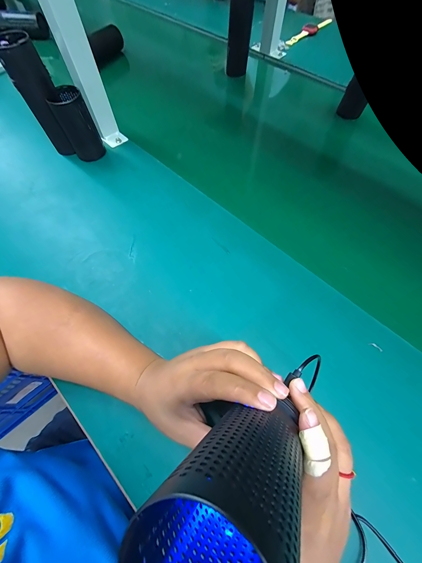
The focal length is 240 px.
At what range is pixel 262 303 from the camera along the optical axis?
340mm

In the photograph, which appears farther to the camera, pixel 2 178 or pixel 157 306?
pixel 2 178

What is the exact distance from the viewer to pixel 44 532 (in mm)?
162

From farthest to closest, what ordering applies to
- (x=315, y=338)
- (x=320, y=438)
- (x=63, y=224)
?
(x=63, y=224), (x=315, y=338), (x=320, y=438)

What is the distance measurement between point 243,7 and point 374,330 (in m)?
0.711

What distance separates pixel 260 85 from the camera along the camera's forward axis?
0.724 meters

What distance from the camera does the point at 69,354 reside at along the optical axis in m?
0.241

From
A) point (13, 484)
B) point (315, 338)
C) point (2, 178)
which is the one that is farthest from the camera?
point (2, 178)

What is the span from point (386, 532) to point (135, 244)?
1.908ft

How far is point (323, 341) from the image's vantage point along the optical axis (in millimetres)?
321

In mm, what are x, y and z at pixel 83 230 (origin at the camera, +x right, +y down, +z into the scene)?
(-211, -85, 390)

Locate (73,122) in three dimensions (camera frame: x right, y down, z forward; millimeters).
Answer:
(-235, -272, 401)

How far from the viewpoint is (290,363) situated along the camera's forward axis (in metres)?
0.315

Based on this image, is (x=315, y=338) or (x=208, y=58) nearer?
(x=315, y=338)

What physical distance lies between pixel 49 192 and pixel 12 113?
0.882 feet

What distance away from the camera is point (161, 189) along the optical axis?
0.415 m

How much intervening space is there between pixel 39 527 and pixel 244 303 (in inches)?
11.01

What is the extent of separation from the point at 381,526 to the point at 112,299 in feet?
1.746

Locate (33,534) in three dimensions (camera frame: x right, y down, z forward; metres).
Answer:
(-0.119, 0.170, 0.158)

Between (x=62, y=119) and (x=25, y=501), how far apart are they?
49.9 cm

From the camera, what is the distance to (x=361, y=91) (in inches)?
19.59

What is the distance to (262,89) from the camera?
0.731 metres

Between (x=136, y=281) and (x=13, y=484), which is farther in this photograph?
(x=136, y=281)
